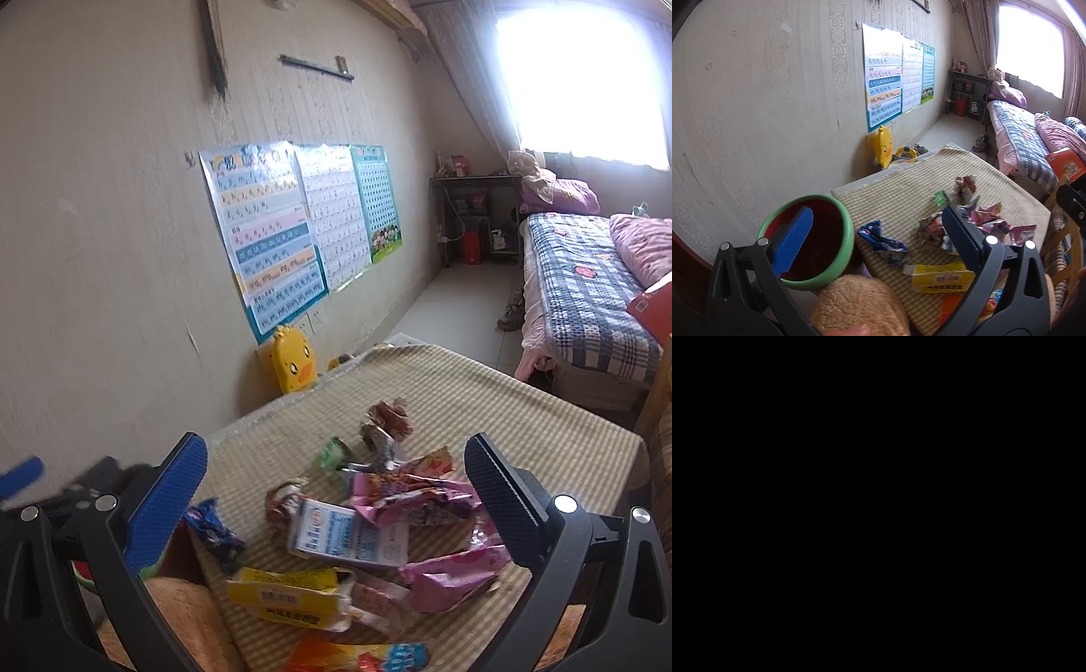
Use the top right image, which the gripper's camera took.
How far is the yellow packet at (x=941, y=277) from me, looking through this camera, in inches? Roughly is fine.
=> 8in.
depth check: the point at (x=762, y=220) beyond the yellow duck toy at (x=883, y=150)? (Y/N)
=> N.
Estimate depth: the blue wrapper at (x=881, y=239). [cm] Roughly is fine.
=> 29cm.
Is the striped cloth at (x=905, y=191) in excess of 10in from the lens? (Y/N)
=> Y.
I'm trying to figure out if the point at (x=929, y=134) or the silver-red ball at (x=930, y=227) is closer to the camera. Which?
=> The silver-red ball at (x=930, y=227).
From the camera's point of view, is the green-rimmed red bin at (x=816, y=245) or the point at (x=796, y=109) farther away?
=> The point at (x=796, y=109).
